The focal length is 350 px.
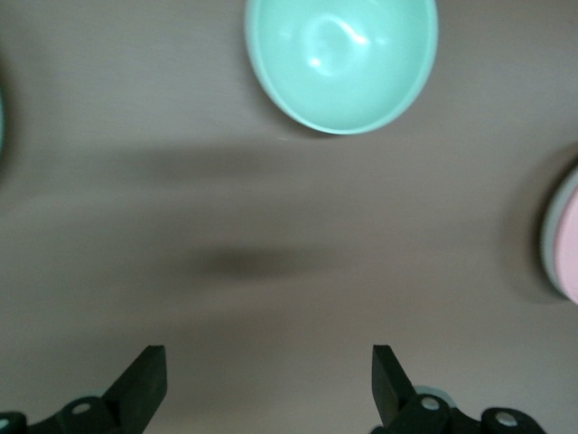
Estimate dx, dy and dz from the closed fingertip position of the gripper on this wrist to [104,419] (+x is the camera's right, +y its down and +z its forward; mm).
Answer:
(-43, -6, -67)

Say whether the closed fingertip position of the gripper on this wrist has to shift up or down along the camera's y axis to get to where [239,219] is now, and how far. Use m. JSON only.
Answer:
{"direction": "up", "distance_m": 0.064}

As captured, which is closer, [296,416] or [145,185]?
[145,185]

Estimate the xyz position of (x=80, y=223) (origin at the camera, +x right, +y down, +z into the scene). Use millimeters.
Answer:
(-173, 2, 286)

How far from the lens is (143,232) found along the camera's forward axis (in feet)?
0.977

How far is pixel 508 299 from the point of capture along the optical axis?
0.402 meters

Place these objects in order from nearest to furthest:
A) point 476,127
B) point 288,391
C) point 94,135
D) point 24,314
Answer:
point 94,135 < point 24,314 < point 476,127 < point 288,391

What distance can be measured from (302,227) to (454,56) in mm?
204

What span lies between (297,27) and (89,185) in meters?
0.204

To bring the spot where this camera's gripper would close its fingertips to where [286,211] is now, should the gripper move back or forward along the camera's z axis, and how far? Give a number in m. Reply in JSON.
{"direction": "forward", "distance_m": 0.154}

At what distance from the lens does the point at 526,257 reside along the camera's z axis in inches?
15.32

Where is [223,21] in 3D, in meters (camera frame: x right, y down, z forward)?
(-0.052, -0.151, 0.264)

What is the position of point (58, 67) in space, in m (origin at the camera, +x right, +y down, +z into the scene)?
(-0.170, -0.111, 0.252)

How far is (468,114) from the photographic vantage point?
0.326 meters

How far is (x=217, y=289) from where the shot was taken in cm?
32.6

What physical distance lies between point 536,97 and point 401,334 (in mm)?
275

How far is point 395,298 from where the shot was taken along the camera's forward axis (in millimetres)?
370

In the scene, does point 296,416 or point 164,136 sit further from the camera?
point 296,416

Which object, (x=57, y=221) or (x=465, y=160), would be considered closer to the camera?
(x=57, y=221)

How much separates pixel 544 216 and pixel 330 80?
0.284 metres

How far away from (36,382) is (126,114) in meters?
0.256

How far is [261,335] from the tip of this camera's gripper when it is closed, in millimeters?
194

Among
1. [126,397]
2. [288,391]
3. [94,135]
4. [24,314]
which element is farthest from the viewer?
[288,391]

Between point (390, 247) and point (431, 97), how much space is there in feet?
0.477

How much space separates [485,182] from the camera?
0.351m

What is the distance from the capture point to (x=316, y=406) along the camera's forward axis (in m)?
0.390

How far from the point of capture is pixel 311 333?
1.183 ft
